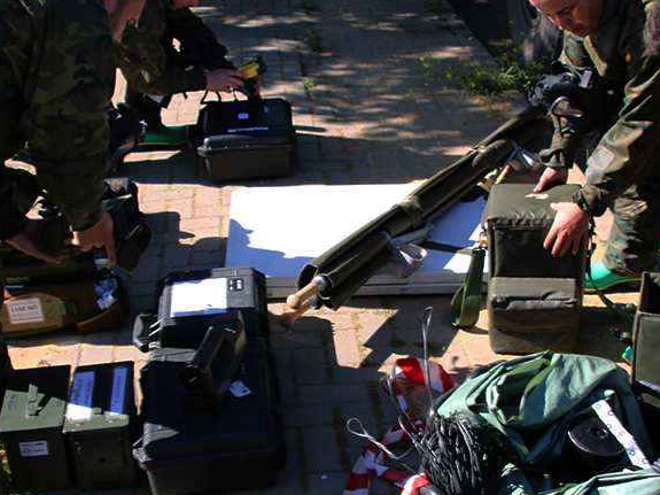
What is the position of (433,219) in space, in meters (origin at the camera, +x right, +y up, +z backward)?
(0.54, 0.14, -4.22)

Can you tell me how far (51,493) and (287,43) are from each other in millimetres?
5132

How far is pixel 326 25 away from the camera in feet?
25.1

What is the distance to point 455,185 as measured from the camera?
415 cm

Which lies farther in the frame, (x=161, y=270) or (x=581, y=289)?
(x=161, y=270)

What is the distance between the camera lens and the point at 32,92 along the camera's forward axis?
7.98 feet

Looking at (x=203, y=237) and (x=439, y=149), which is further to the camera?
(x=439, y=149)

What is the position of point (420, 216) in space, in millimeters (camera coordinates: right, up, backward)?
(445, 152, -3990)

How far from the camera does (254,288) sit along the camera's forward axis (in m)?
3.47

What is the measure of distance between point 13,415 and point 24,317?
887 mm

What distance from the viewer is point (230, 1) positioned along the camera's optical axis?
8343 mm

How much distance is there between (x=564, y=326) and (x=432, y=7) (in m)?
5.33

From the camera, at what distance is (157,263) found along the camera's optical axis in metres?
4.29

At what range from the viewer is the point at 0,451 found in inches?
118

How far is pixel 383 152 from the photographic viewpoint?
537 centimetres

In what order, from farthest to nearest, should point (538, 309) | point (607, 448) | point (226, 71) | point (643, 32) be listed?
point (226, 71) > point (538, 309) > point (643, 32) > point (607, 448)

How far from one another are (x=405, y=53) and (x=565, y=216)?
13.2 feet

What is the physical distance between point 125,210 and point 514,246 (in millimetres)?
1758

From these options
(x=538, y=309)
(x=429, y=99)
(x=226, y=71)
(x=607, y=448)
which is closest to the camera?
(x=607, y=448)

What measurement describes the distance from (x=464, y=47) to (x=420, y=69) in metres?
0.65

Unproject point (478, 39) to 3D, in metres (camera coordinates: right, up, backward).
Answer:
(1.34, 1.88, -7.36)

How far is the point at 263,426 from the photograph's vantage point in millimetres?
2769

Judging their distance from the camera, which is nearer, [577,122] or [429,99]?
[577,122]
